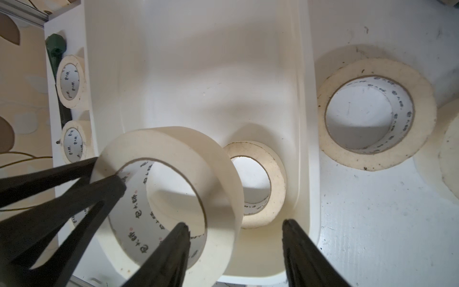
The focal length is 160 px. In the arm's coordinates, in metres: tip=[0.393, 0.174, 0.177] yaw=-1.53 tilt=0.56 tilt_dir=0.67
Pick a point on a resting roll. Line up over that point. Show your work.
Resting roll: pixel (276, 173)
Where the gripper would land: (239, 222)
Offset right in the picture ≈ 0.013 m
Offset up in the picture ≈ 0.008 m
Picture right, in the arm's axes = (cos(yaw), sin(yaw)) = (cos(-1.53), sin(-1.53)) = (0.041, -0.999)
Picture up, in the arm's axes = (-sin(yaw), cos(yaw)) = (0.999, 0.041)
Move = offset right * picture right + offset up * picture up = 0.013 * (0.041, -0.999) + 0.008 * (0.999, 0.041) = (0.009, -0.013) m
New position = tip + move = (0.393, 0.174) + (0.009, -0.013) = (0.402, 0.161) m
Distance to move = sqrt(0.009^2 + (-0.013)^2) = 0.016 m
Lined up before moving (within 0.02 m)? 0.016 < 0.02, so yes
